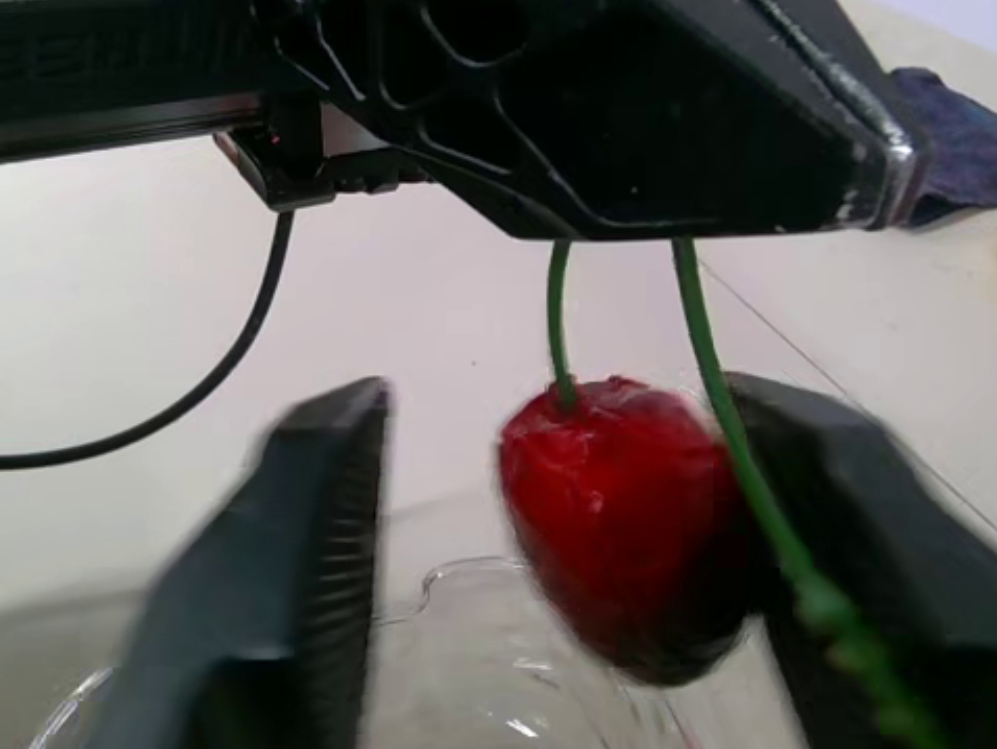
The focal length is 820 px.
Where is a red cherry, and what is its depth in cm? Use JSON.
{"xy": [620, 491], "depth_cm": 7.3}
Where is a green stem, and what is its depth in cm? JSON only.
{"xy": [566, 387], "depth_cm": 8.3}
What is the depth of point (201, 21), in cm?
9.9
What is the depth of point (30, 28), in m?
0.093
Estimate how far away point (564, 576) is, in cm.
7.6
